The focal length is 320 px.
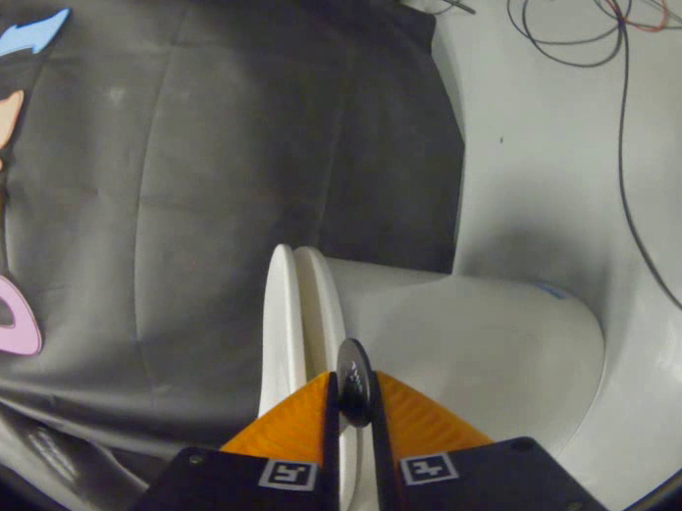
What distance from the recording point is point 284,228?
19.87 inches

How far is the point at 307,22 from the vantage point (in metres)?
0.419

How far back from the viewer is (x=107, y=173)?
414 millimetres

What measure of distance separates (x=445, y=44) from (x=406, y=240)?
531 mm

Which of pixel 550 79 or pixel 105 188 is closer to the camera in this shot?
pixel 550 79

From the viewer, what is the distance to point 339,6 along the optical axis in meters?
0.431

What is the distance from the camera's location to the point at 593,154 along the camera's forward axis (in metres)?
0.256

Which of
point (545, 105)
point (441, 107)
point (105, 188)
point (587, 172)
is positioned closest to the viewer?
point (587, 172)

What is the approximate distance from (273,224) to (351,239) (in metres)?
0.135

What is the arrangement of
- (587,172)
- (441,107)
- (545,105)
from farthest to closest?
1. (441,107)
2. (545,105)
3. (587,172)

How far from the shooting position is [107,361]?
50.9 centimetres

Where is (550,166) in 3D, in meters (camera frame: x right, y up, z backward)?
(0.271, 0.129, -0.329)

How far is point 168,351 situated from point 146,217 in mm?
298

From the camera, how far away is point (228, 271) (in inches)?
19.88

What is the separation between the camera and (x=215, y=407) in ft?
1.911

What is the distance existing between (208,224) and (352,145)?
0.914 feet

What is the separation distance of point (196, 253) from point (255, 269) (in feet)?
0.343

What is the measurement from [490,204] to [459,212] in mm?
91

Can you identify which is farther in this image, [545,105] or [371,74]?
[371,74]

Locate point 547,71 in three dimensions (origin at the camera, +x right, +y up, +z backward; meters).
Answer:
(0.290, 0.294, -0.296)

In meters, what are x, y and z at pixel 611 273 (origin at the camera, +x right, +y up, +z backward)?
(0.282, -0.028, -0.239)

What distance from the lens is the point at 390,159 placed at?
0.513m
